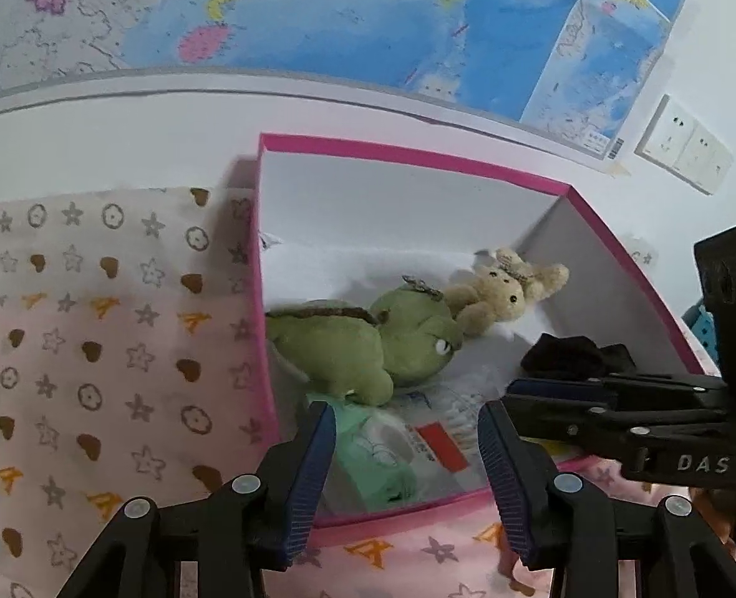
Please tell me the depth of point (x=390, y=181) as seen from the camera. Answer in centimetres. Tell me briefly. About 29.7 centimetres.
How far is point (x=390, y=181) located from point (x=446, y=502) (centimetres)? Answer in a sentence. It's about 24.5 centimetres.
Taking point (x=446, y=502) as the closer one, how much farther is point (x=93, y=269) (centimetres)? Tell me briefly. About 14.4 centimetres further away.
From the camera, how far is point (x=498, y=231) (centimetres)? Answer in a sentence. That's 36.8 centimetres.
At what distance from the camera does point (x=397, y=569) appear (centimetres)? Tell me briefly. Roughly 17.7 centimetres.
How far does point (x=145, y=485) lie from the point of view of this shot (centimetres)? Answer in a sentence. It's 17.5 centimetres away.
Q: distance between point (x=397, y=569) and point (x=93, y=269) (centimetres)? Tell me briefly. About 30.9 centimetres.
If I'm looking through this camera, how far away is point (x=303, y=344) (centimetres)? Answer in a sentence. It's roughly 20.4 centimetres from the lens.
